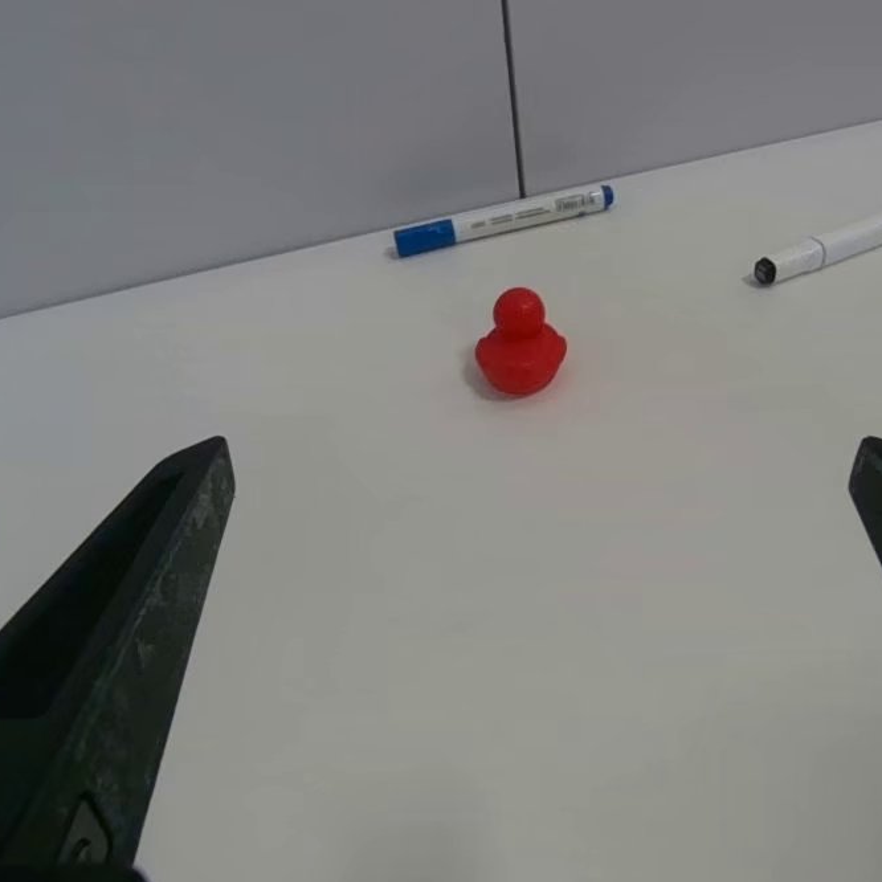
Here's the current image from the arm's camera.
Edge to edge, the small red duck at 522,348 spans 0.041 m.
